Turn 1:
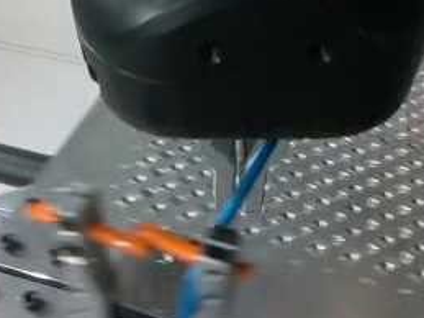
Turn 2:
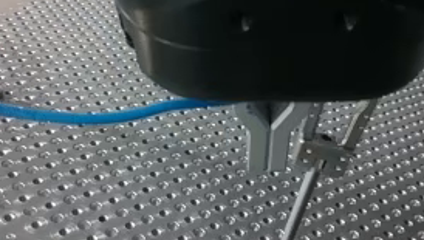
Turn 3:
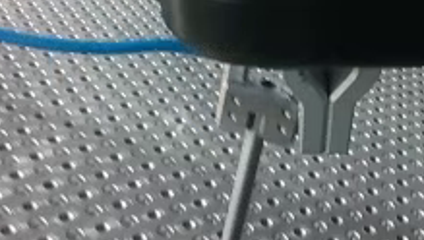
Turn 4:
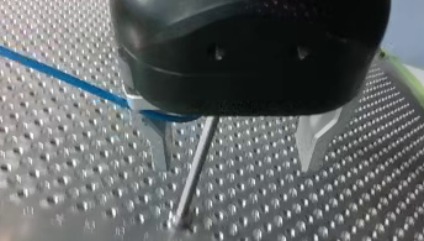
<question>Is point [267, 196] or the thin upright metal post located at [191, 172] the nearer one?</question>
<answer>The thin upright metal post located at [191, 172]</answer>
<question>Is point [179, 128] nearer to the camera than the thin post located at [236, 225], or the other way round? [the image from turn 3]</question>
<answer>The thin post located at [236, 225]</answer>
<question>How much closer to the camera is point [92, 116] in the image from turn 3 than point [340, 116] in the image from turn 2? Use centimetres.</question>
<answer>11.7 cm</answer>
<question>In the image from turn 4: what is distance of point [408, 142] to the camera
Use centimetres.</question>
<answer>50.0 cm</answer>
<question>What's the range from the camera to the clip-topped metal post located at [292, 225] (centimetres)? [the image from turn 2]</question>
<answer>29.9 cm</answer>
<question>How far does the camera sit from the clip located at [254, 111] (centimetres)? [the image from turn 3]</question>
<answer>21.3 cm</answer>
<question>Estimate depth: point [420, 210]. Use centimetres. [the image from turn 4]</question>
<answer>38.1 cm</answer>
